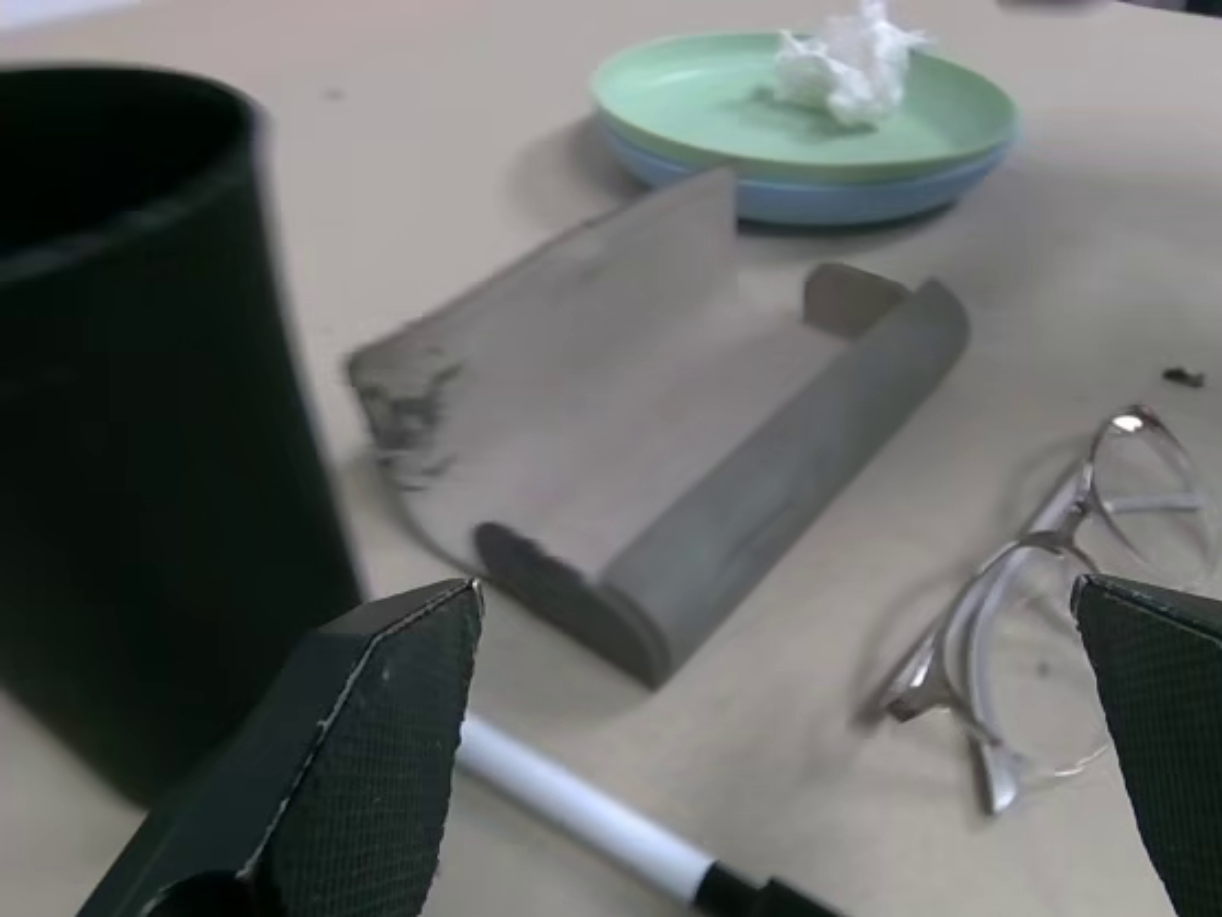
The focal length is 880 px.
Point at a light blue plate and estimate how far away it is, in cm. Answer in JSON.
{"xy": [911, 203], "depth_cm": 34.1}
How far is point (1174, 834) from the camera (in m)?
0.08
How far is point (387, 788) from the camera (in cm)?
7.4
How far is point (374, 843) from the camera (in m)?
0.07
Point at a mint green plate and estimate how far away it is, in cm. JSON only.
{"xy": [691, 100], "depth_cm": 44.0}
